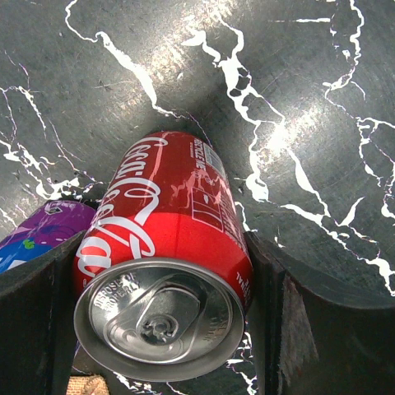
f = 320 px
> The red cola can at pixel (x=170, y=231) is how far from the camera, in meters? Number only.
0.099
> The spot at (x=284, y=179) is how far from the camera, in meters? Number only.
0.205
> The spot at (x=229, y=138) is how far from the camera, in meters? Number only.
0.196
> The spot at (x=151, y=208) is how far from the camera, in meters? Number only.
0.105
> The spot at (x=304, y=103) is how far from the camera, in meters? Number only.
0.187
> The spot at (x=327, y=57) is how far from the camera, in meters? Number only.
0.177
